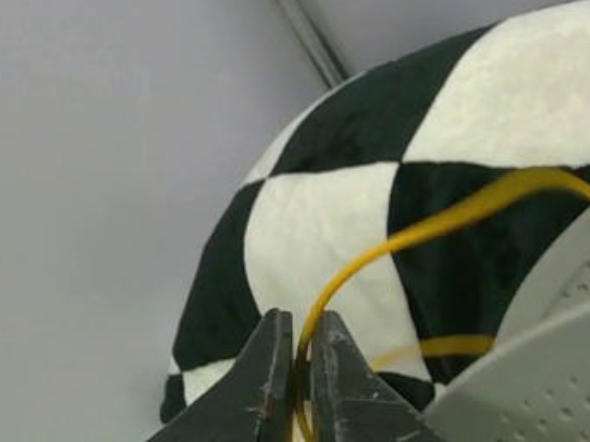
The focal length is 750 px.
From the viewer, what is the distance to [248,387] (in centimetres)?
10.4

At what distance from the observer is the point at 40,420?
2.156 ft

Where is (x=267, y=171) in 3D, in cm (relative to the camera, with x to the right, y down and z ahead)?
(-2.2, -3.9, 59.4)

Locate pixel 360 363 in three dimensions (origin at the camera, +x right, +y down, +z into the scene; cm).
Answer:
(1.0, 2.2, 11.6)

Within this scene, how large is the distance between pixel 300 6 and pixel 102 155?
0.891ft

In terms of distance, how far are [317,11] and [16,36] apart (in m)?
0.314

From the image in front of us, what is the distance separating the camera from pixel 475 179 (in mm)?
415

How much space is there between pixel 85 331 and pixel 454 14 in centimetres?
45.0

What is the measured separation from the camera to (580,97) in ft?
1.302

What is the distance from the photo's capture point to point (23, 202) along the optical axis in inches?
25.43

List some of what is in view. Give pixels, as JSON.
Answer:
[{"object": "yellow cable", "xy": [456, 215]}]

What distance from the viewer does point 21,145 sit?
2.112 ft

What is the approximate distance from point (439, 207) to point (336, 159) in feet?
0.357

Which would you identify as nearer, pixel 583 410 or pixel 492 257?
pixel 583 410

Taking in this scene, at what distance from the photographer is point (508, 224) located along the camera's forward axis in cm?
39.5

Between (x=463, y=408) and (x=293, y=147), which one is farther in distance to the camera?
(x=293, y=147)

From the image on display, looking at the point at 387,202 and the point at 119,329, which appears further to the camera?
the point at 119,329

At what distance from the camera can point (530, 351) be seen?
0.345ft
